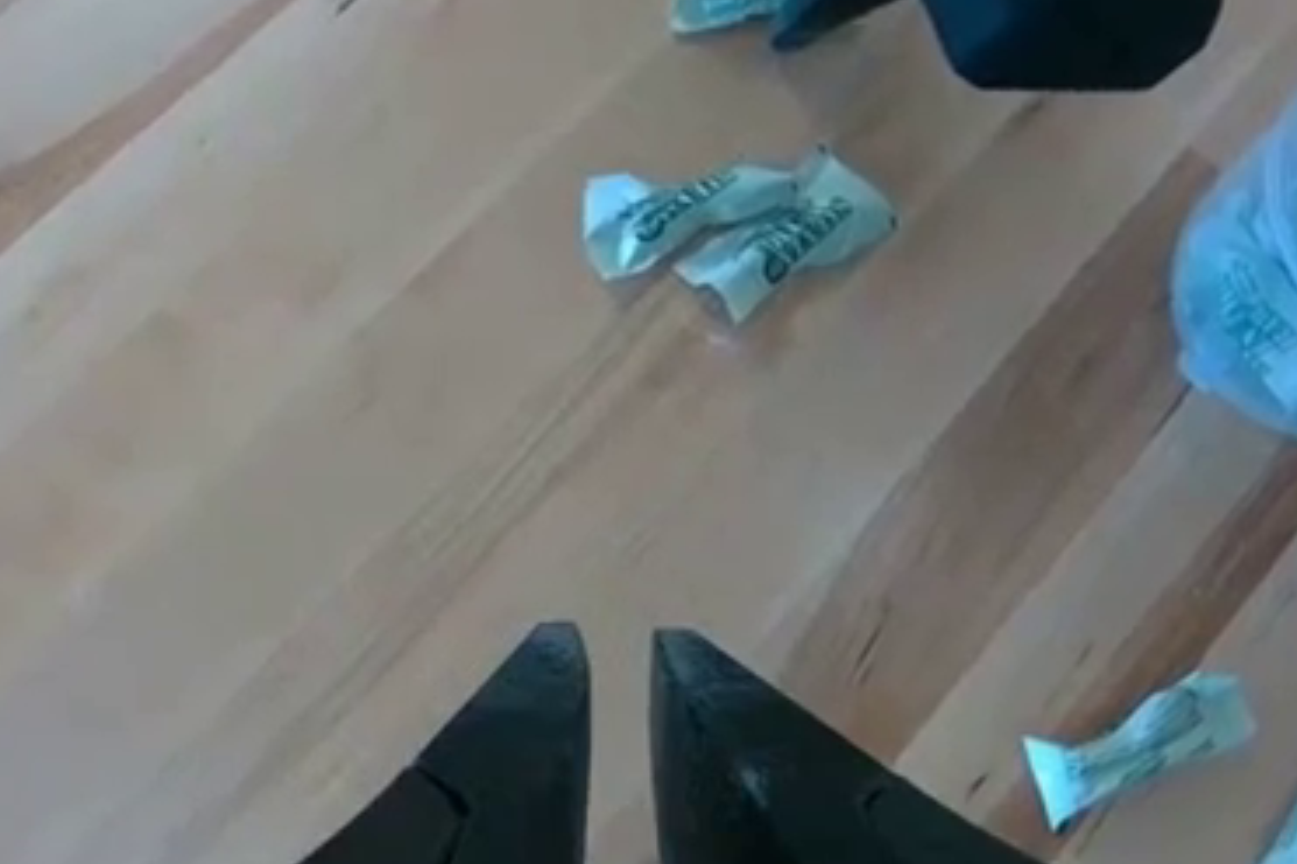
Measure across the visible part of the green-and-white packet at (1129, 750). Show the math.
Real span ≈ 5.6 cm
Endpoints: (1037, 786), (1246, 705)
Span in pixels = √((1246 − 1037)² + (786 − 705)²) = 224 px
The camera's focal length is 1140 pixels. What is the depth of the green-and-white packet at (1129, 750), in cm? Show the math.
Distance from the camera = focal length × real span / span in pixels = 1140 × 5.6 / 224 = 28.5 cm
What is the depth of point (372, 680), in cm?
28.5
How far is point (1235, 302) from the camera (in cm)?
27.8
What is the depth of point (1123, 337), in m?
0.32
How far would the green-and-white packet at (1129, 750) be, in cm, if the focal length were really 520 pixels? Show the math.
Distance from the camera = focal length × real span / span in pixels = 520 × 5.6 / 224 = 13.0 cm
